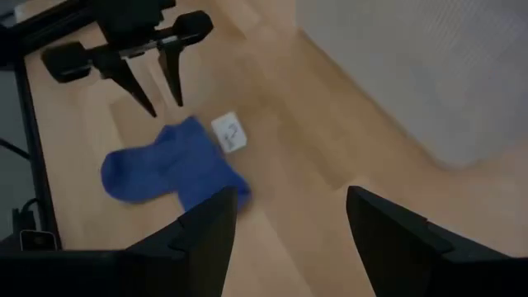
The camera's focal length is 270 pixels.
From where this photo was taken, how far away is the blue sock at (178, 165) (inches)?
It's roughly 13.7 in from the lens.

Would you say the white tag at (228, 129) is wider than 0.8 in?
yes

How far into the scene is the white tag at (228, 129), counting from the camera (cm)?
Around 38.9 cm.

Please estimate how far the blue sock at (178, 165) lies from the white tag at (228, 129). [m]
I'd say 0.088 m.

